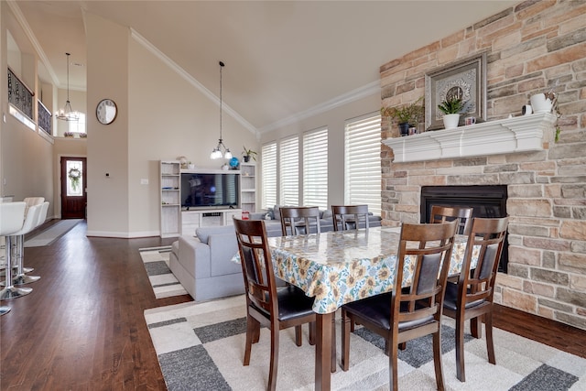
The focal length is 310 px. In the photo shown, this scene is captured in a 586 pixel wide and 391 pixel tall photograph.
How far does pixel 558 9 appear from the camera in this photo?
8.96 ft

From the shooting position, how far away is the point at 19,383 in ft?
6.01

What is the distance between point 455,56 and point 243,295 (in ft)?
11.9

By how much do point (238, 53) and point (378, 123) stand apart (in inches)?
117

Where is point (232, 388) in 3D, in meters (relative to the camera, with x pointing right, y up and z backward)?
(-0.35, -1.11, -1.79)

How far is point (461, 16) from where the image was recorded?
11.0 feet

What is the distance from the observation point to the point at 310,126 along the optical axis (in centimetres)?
664

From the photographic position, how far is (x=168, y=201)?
24.5 ft

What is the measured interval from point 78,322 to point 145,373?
1186mm

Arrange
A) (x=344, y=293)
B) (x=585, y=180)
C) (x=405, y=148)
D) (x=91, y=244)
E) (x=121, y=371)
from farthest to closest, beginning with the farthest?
(x=91, y=244) → (x=405, y=148) → (x=585, y=180) → (x=121, y=371) → (x=344, y=293)

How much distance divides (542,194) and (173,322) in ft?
11.5

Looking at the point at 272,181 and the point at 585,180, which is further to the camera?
the point at 272,181

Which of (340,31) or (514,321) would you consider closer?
(514,321)

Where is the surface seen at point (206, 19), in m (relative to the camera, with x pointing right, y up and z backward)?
(-1.50, 3.06, -5.39)

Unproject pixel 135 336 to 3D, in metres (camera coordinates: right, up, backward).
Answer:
(-1.23, -1.10, -2.42)

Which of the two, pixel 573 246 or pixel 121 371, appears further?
pixel 573 246

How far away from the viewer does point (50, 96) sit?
10672 millimetres

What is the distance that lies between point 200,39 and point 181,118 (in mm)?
2246

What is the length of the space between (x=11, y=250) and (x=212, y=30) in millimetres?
4510

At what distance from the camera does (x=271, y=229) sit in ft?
11.6

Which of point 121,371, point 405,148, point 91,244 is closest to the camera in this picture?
point 121,371

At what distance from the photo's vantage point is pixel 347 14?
3.94m

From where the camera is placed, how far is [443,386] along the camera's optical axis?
1.73 m
